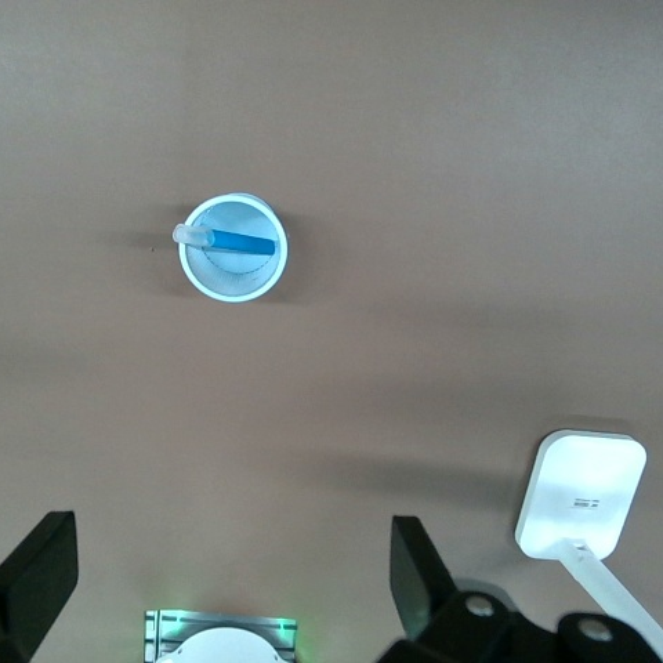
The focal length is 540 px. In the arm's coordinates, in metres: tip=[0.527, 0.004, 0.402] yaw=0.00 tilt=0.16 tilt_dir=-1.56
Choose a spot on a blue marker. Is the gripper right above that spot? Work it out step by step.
Blue marker: pixel (239, 245)
Spot straight below the gripper: (259, 284)
Gap right in the image ≈ -0.016 m
Gap up in the image ≈ 0.047 m
Image right, in the arm's axes = (cos(yaw), sin(yaw)) = (cos(0.00), sin(0.00)) = (1.000, 0.000)
Image up, in the arm's axes = (-sin(yaw), cos(yaw)) = (0.000, 1.000)
Move = gap right × image right + gap up × image up = -0.016 × (1.000, 0.000) + 0.047 × (0.000, 1.000) = (-0.016, 0.047) m
New position = tip + move = (0.527, 0.004) + (-0.016, 0.047) = (0.511, 0.051) m
Length of the move = √((-0.016)² + 0.047²) = 0.050 m
Lined up (within 0.02 m)? 0.050 ≥ 0.02, so no
